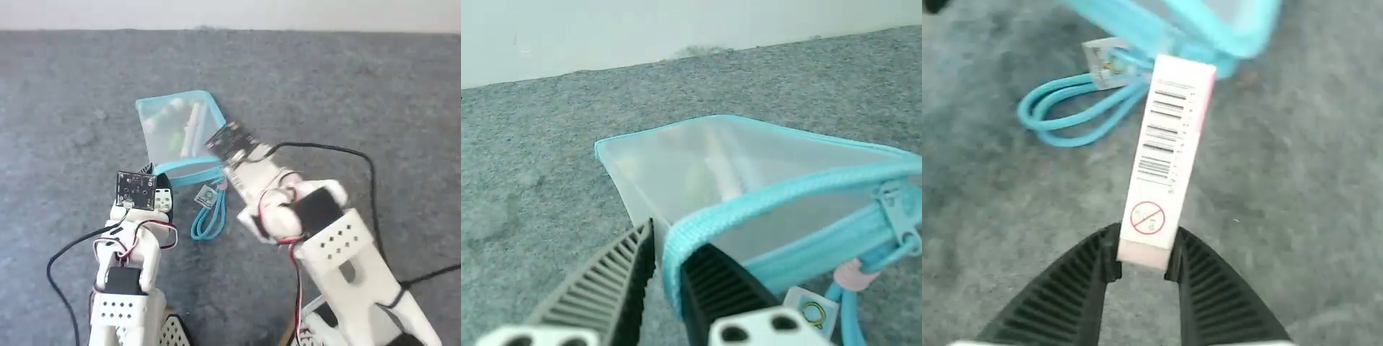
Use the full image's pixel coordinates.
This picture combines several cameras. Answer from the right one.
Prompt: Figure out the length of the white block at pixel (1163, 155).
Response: It measures roughly 2.5 inches.

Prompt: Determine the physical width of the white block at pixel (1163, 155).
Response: Around 0.7 inches, I'd say.

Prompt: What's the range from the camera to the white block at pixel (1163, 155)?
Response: It's 4.3 inches away.

